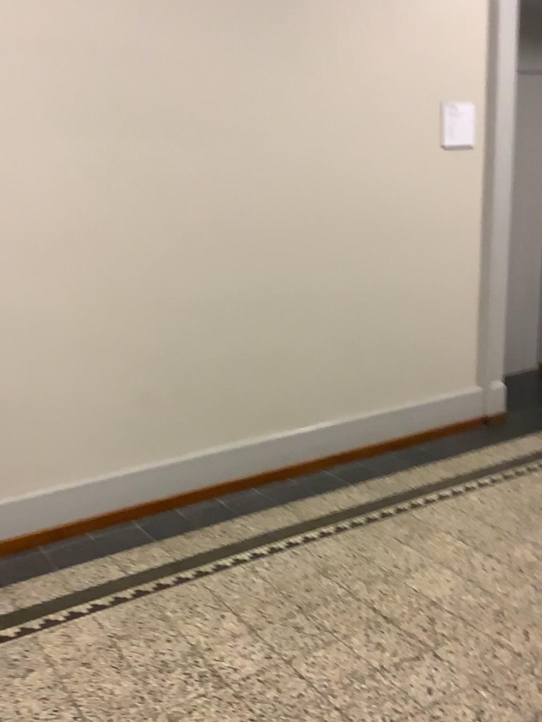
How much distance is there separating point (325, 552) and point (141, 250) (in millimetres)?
1451

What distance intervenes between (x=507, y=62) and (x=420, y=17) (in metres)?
0.63

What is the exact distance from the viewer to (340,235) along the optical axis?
12.8 ft

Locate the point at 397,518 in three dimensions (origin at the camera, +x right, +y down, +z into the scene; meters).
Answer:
(0.54, 0.67, 3.37)

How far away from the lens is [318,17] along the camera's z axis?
3.62 metres

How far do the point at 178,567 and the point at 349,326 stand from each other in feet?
5.14

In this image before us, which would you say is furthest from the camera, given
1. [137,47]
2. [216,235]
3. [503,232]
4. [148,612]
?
[503,232]

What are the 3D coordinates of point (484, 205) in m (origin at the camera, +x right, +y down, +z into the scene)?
(1.15, -0.83, 4.32)

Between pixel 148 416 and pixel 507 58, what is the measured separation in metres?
2.65

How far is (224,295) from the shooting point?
362 centimetres

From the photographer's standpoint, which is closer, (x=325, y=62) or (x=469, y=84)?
(x=325, y=62)

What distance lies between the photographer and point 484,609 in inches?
104

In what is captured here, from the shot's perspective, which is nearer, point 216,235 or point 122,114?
point 122,114

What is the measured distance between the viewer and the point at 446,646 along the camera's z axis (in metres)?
2.44

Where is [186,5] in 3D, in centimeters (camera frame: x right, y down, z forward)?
(-34, -142, 329)

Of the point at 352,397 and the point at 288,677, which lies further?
the point at 352,397

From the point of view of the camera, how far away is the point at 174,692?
2284 millimetres

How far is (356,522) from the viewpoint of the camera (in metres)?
3.35

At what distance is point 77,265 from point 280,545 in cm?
138

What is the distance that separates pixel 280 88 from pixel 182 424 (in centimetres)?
155

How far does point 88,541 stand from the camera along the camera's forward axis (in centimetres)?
328

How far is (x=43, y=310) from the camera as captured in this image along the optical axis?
10.5ft

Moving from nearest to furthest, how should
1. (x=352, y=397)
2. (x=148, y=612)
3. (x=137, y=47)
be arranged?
(x=148, y=612) → (x=137, y=47) → (x=352, y=397)
